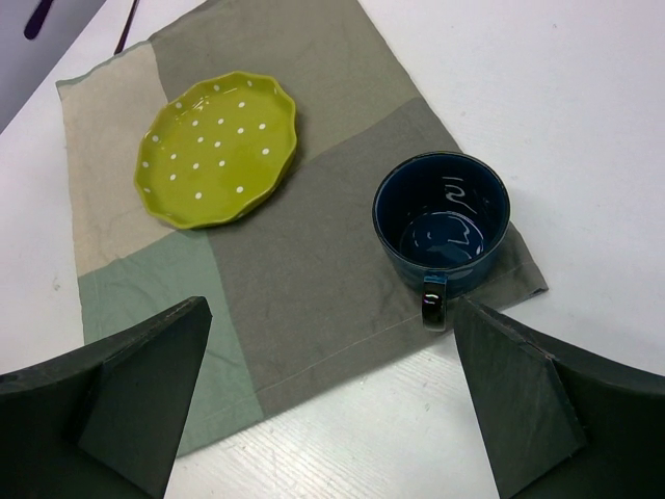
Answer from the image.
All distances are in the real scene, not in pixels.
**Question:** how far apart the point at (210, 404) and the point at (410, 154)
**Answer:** 28.7 centimeters

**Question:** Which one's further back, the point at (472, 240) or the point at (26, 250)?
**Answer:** The point at (26, 250)

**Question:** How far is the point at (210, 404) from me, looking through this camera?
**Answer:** 34.9 centimeters

